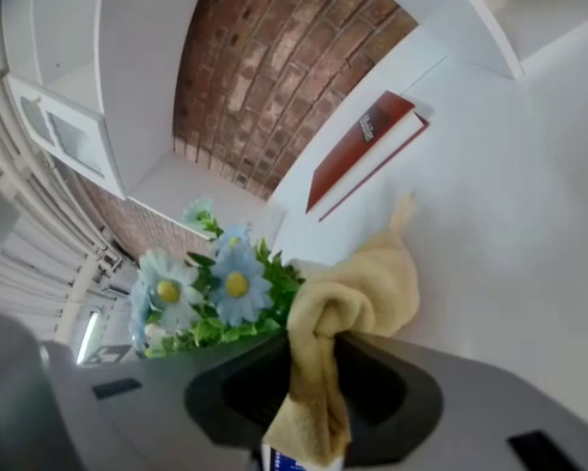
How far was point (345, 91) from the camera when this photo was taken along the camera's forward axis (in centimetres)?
39.2

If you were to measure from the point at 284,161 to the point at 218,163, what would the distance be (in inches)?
11.54

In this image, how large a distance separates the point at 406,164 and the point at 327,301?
0.694 feet

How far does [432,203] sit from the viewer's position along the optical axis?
5.79 inches

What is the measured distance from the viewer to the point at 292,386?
3.56 inches

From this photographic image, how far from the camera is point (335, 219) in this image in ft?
1.009

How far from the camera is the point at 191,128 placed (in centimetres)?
59.4

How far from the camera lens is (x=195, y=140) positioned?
0.635 m

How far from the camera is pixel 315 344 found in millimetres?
93

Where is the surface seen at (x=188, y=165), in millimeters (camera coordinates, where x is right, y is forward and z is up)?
(-399, 622, 261)

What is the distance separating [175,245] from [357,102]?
6.168ft

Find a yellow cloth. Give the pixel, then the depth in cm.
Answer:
(362, 284), 11.2 cm

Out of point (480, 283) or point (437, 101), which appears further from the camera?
point (437, 101)

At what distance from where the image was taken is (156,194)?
0.524 m

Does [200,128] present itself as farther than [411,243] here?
Yes

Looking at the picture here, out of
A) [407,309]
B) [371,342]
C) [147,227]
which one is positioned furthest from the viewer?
[147,227]

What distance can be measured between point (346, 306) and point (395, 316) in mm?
53

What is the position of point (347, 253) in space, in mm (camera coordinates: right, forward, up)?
(73, 237, -24)
